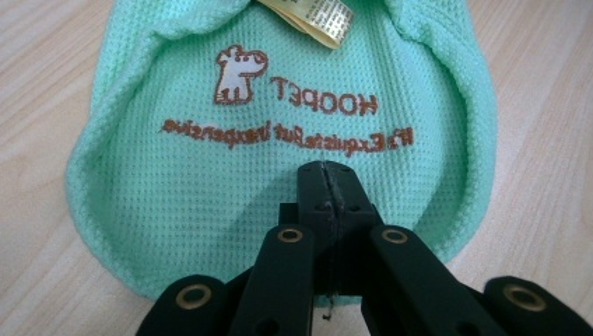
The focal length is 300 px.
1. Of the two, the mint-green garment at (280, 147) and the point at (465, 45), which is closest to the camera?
the mint-green garment at (280, 147)
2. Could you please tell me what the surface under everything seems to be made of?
It seems to be made of light wood or a wood-look laminate.
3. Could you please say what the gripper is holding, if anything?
Nothing that can be seen; its jaws look closed.
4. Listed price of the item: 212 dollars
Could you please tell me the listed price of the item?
212 dollars
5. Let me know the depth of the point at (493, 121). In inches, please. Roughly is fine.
5 inches
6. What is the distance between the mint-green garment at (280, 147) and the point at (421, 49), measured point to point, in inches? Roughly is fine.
3 inches
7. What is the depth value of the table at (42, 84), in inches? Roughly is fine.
5 inches
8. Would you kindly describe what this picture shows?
A black gripper is positioned over a mint-green textured fabric item with brown embroidery, seen inside out, lying on a pale wood-grain surface.
